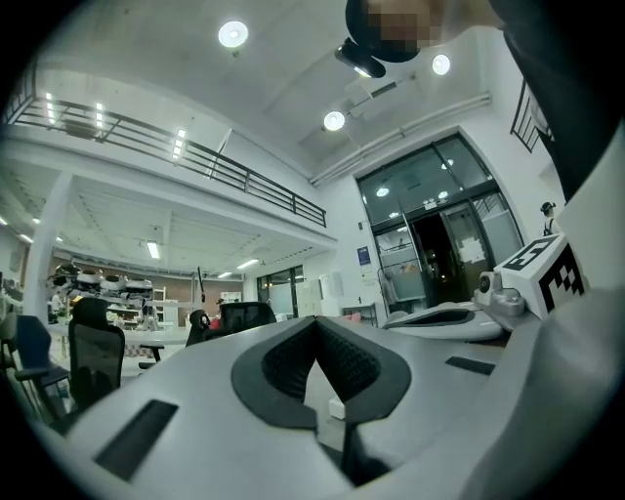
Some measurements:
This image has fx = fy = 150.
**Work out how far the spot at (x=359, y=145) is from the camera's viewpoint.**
About 164.6in

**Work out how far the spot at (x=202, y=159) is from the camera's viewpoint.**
About 84.2in

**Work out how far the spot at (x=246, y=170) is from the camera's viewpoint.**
About 109.3in

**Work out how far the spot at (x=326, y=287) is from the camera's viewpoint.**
About 158.3in

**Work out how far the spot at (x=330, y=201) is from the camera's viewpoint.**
About 192.2in

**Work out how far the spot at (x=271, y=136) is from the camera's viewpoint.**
About 142.1in

